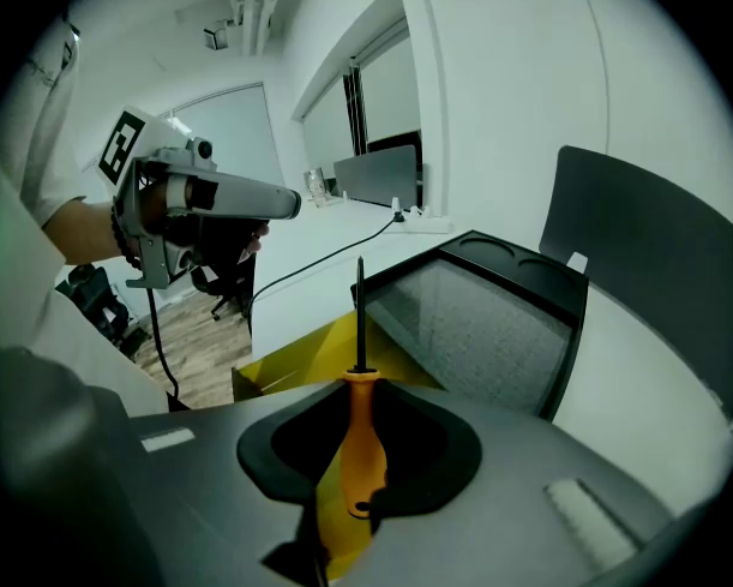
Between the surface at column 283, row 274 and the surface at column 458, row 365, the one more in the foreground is the surface at column 458, row 365.
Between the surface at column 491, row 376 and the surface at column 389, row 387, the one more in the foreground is the surface at column 389, row 387.
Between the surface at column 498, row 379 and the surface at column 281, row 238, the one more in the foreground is the surface at column 498, row 379.
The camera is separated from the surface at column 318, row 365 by 203 millimeters.
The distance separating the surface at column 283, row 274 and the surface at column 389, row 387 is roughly 389 millimeters.
